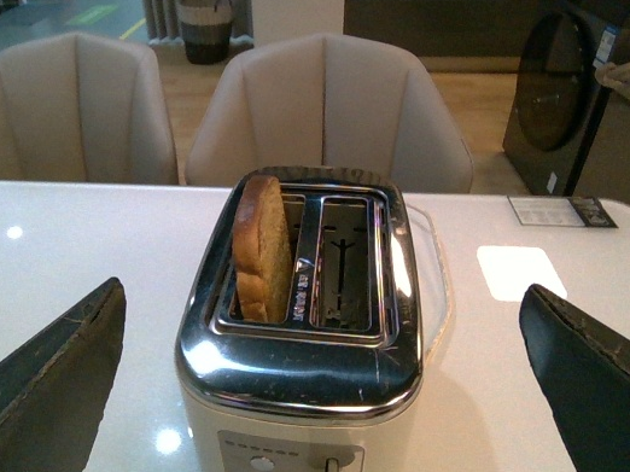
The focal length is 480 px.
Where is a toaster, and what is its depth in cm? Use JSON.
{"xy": [304, 395], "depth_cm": 26.8}
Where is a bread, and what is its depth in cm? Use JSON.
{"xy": [260, 233], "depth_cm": 33.1}
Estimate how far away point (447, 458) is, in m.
0.420
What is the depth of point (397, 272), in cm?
34.6
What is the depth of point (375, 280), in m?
0.337
